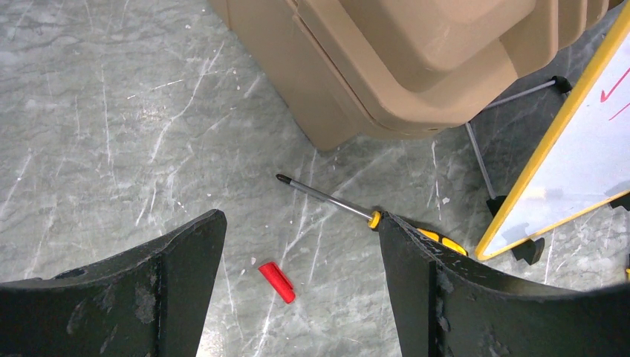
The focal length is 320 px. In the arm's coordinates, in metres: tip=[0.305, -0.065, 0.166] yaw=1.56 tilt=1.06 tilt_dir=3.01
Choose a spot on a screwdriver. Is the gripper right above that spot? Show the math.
Screwdriver: pixel (283, 178)
Where the gripper would land: (272, 225)
Gap right in the image ≈ 0.009 m
Gap up in the image ≈ 0.044 m
Image right, in the arm's axes = (cos(yaw), sin(yaw)) = (cos(1.56), sin(1.56)) = (0.011, 1.000)
Image up, in the arm's axes = (-sin(yaw), cos(yaw)) = (-1.000, 0.011)
Move = gap right × image right + gap up × image up = 0.009 × (0.011, 1.000) + 0.044 × (-1.000, 0.011) = (-0.044, 0.009) m
Target = tip + move = (0.305, -0.065) + (-0.044, 0.009) = (0.261, -0.056) m
Distance to move = √((-0.044)² + 0.009²) = 0.045 m
Lined up (within 0.02 m)? 0.045 ≥ 0.02, so no
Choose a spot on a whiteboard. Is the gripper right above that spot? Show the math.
Whiteboard: pixel (573, 178)
Where the gripper would land: (272, 225)
Gap right in the image ≈ 0.231 m
Gap up in the image ≈ 0.038 m
Image right, in the arm's axes = (cos(yaw), sin(yaw)) = (cos(1.56), sin(1.56)) = (0.011, 1.000)
Image up, in the arm's axes = (-sin(yaw), cos(yaw)) = (-1.000, 0.011)
Move = gap right × image right + gap up × image up = 0.231 × (0.011, 1.000) + 0.038 × (-1.000, 0.011) = (-0.035, 0.231) m
Target = tip + move = (0.305, -0.065) + (-0.035, 0.231) = (0.270, 0.166) m
Distance to move = √((-0.035)² + 0.231²) = 0.234 m
Lined up (within 0.02 m)? 0.234 ≥ 0.02, so no
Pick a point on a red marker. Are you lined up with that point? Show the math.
Red marker: pixel (274, 275)
Where the gripper would land: (272, 225)
Gap right in the image ≈ 0.002 m
Gap up in the image ≈ -0.044 m
Image right, in the arm's axes = (cos(yaw), sin(yaw)) = (cos(1.56), sin(1.56)) = (0.011, 1.000)
Image up, in the arm's axes = (-sin(yaw), cos(yaw)) = (-1.000, 0.011)
Move = gap right × image right + gap up × image up = 0.002 × (0.011, 1.000) + (-0.044) × (-1.000, 0.011) = (0.044, 0.002) m
Target = tip + move = (0.305, -0.065) + (0.044, 0.002) = (0.349, -0.063) m
Distance to move = √(0.044² + 0.002²) = 0.044 m
Lined up (within 0.02 m)? 0.044 ≥ 0.02, so no
